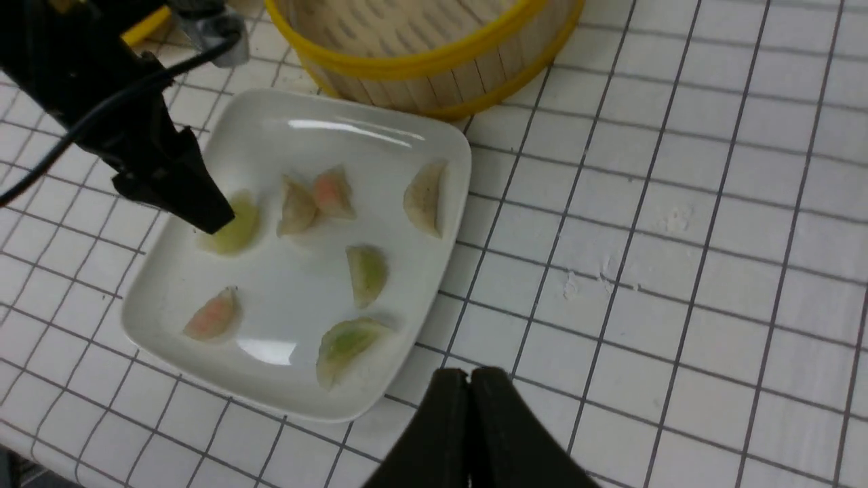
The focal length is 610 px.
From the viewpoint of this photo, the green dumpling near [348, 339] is 42cm away.
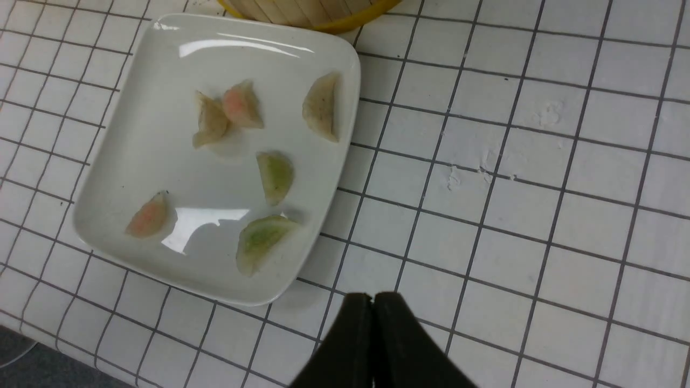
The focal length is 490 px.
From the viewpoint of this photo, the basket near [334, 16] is 41cm away.
